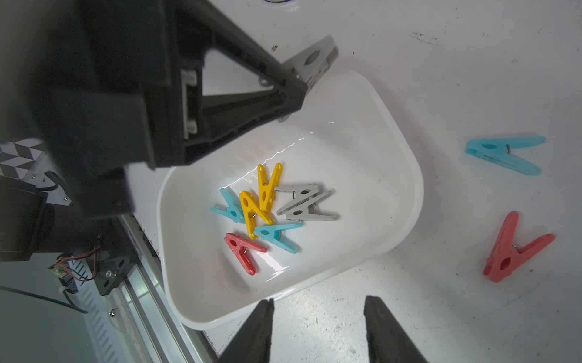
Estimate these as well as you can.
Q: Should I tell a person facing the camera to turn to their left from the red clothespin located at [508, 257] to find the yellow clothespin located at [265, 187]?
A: No.
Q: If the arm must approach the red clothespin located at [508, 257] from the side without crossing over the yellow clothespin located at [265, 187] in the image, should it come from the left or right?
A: Right.
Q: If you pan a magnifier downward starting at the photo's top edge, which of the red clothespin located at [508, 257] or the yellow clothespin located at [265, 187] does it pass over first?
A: The yellow clothespin.
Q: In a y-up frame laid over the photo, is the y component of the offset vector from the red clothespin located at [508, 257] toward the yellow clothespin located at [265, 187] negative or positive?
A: Positive.
